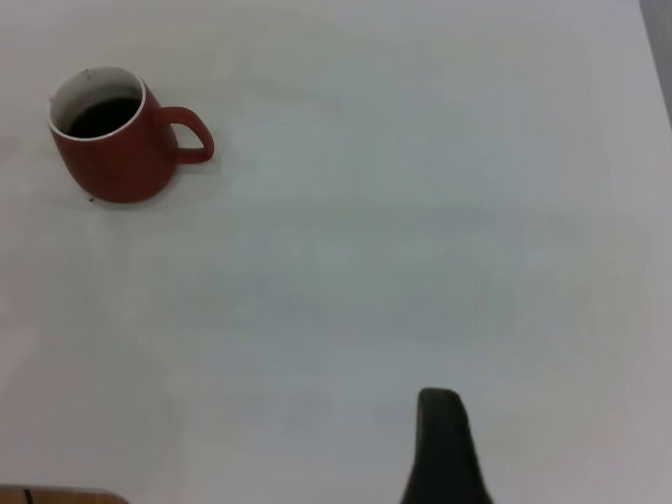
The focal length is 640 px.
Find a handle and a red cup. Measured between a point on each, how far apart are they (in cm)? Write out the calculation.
Handle: at (183, 116), depth ≈ 53.4 cm
Red cup: at (124, 165), depth ≈ 52.3 cm
Gap in the image plane ≈ 6.2 cm
Depth gap = 53.4 - 52.3 = 1.1 cm
Straight-line distance = √(gap in the image plane² + depth gap²) = √(6.2² + 1.1²) = 6.3 cm
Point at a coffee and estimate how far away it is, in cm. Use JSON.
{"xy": [103, 118], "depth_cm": 55.4}
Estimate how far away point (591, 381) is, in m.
0.480
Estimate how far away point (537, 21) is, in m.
0.669
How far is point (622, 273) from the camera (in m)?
0.523
